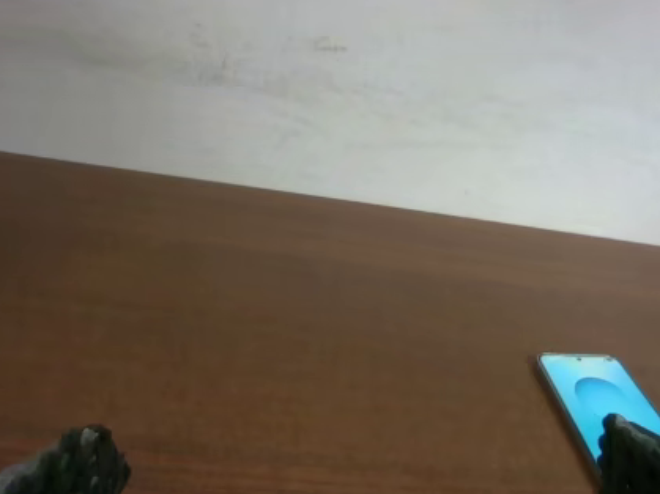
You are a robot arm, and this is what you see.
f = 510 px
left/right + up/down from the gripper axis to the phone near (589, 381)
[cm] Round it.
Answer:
right by 17, then down by 17
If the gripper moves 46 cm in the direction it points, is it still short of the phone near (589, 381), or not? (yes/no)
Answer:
No.
